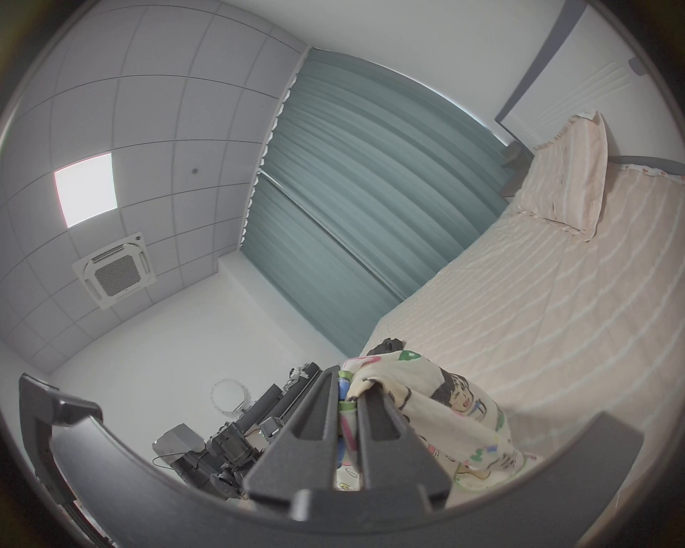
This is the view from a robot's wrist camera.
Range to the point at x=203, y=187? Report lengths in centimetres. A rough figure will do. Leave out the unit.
173
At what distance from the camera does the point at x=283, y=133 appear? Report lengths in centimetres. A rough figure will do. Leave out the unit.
183
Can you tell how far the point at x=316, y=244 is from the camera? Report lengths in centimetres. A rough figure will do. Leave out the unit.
227
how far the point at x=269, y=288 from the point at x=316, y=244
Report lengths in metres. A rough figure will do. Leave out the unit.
1.37
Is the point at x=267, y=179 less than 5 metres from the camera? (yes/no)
Yes.
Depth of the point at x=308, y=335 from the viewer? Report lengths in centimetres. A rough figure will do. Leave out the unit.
287
